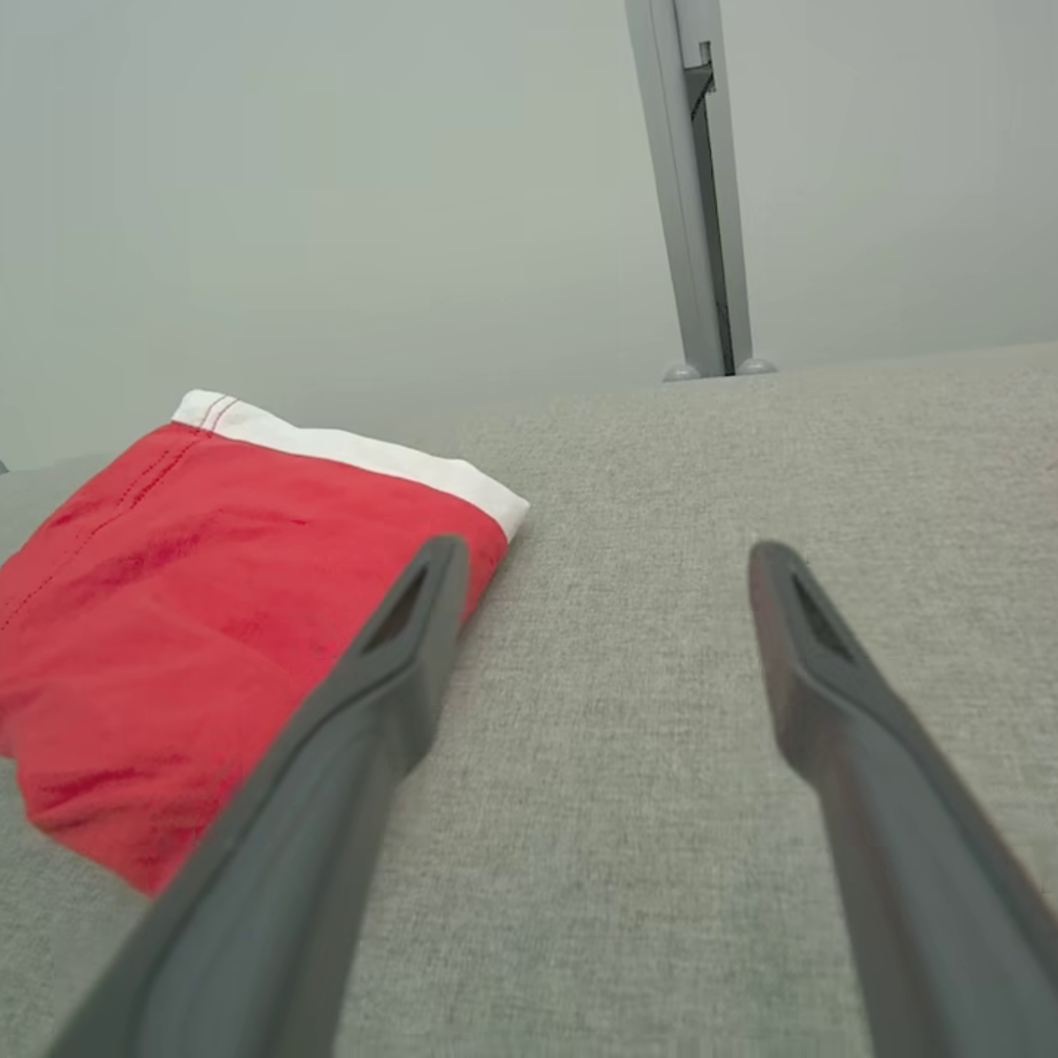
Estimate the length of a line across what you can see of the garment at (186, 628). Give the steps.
Physical size ≈ 14.4 cm
Edge pixels: (18, 778), (393, 445)
Size in pixels = √((393 - 18)² + (778 - 445)²) = 502 px
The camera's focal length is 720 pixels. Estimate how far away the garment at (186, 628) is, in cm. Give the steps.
Depth = focal length · physical size / size in pixels = 720 · 14.4 / 502 = 20.7 cm
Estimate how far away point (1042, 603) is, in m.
0.199
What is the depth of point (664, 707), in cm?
19.5
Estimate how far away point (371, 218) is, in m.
0.667
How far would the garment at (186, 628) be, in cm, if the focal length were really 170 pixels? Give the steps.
Depth = focal length · physical size / size in pixels = 170 · 14.4 / 502 = 4.9 cm
